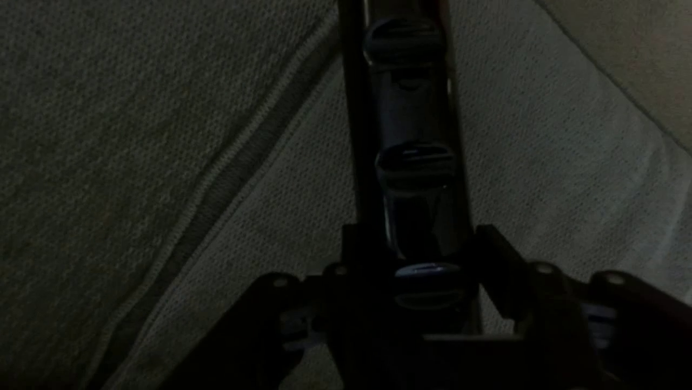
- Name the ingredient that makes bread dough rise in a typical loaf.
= Yeast
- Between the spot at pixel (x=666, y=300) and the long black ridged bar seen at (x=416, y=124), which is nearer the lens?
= spot at pixel (x=666, y=300)
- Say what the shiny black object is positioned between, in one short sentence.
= It is between the two dark fingers of the gripper.
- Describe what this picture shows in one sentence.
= A dim close-up shows a long, shiny black object with raised ridges between the dark fingers of a gripper, with grey fabric behind it.
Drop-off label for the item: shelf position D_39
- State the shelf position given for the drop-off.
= Shelf position D_39
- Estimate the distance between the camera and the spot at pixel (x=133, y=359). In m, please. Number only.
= 0.24
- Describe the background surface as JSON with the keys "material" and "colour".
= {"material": "fabric", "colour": "grey"}
